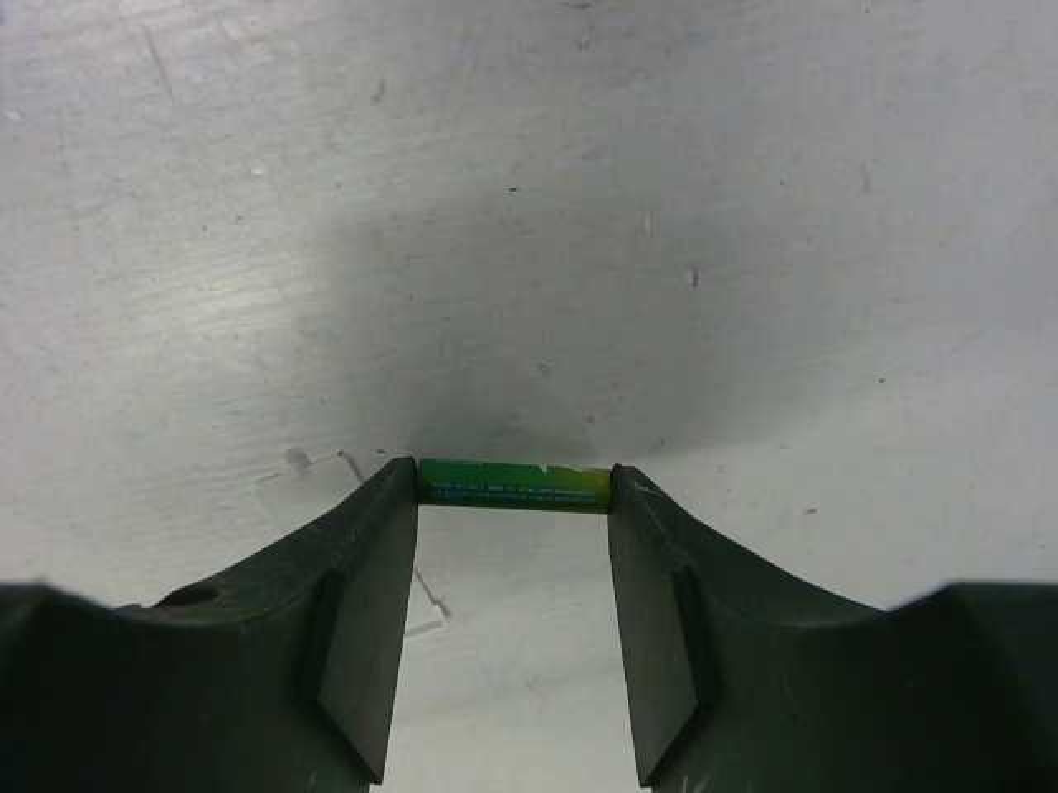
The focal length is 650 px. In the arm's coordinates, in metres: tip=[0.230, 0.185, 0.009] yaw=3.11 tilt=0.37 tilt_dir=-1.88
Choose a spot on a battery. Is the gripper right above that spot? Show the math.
Battery: at (457, 483)
Where the gripper would land: (512, 476)
Offset right in the image: about -0.012 m
Offset up in the image: about 0.006 m
Image right, in the arm's axes = (cos(yaw), sin(yaw)) = (cos(3.11), sin(3.11)) = (-1.000, 0.032)
Image up, in the arm's axes = (-sin(yaw), cos(yaw)) = (-0.032, -1.000)
Move = offset right * image right + offset up * image up = -0.012 * (-1.000, 0.032) + 0.006 * (-0.032, -1.000) = (0.012, -0.006) m
Target = tip + move = (0.230, 0.185) + (0.012, -0.006) = (0.242, 0.179) m
Length of the move = sqrt(0.012^2 + (-0.006)^2) = 0.013 m
Lined up (within 0.02 m)? 0.013 < 0.02, so yes
